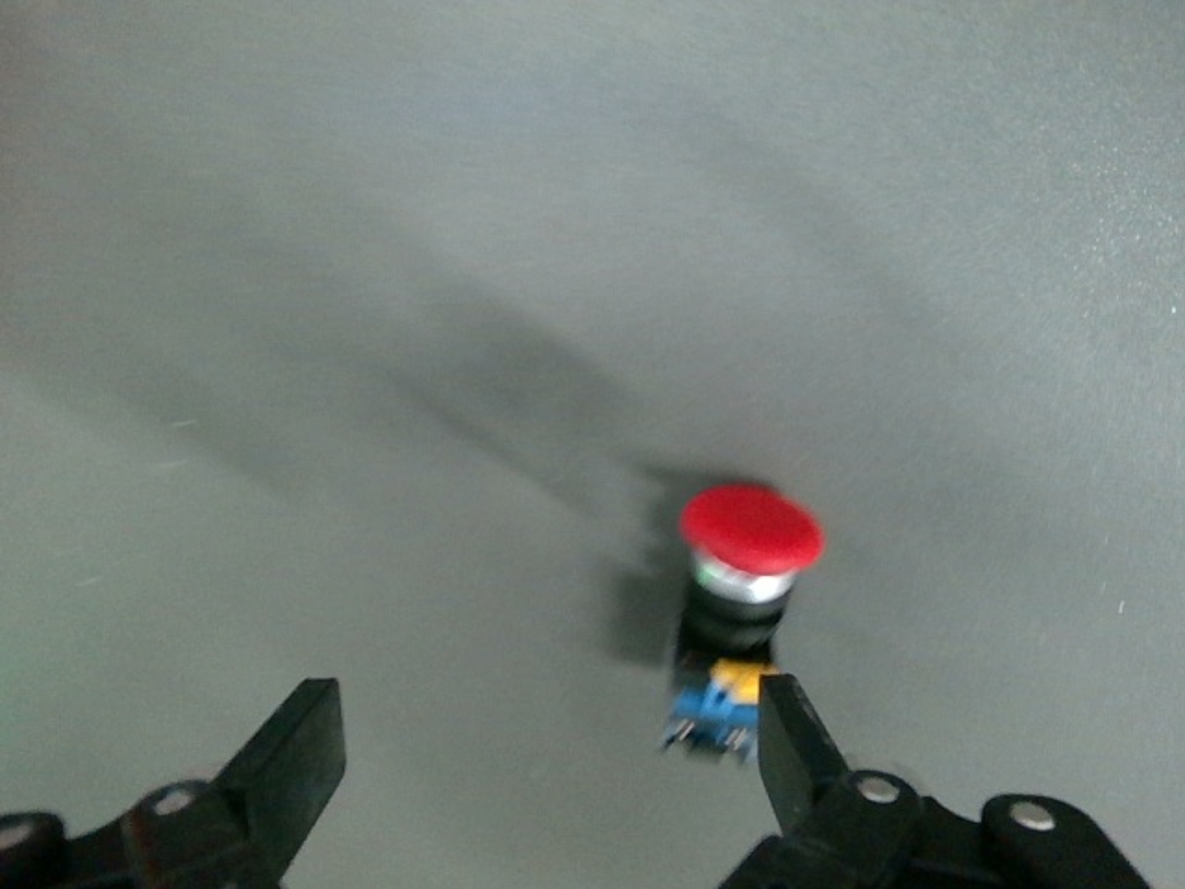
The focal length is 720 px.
Q1. Can the hand, opened 1.9 cm, get around the red-capped button?
A1. Nope

Q2. What's the distance from my viewpoint to the red-capped button? I need it in centimetres. Number only.
A2. 20

